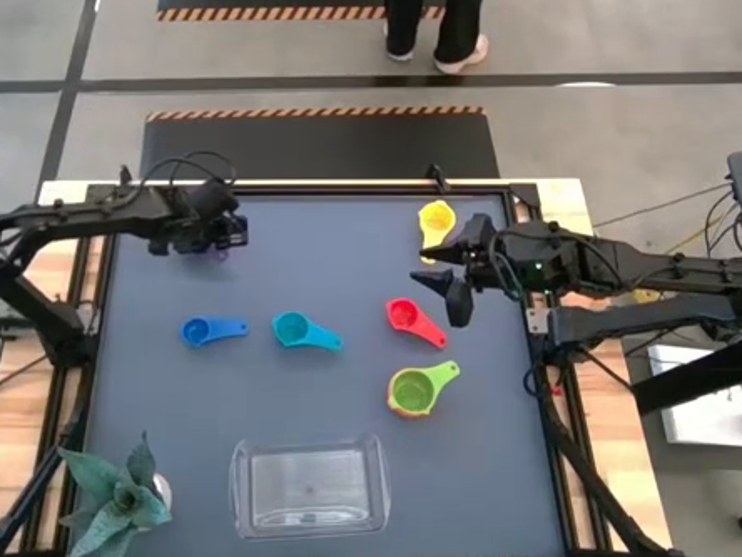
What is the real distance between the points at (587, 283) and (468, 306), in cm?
14.9
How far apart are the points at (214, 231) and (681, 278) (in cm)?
72.3
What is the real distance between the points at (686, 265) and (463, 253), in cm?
28.2
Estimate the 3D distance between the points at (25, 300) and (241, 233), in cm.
37.0
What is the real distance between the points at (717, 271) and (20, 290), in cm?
95.0
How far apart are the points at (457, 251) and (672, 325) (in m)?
0.349
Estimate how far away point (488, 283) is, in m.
0.758
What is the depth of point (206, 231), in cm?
95.9
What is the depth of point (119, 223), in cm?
77.7
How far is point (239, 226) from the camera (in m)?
0.977
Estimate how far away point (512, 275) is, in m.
0.736
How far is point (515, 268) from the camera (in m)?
0.734
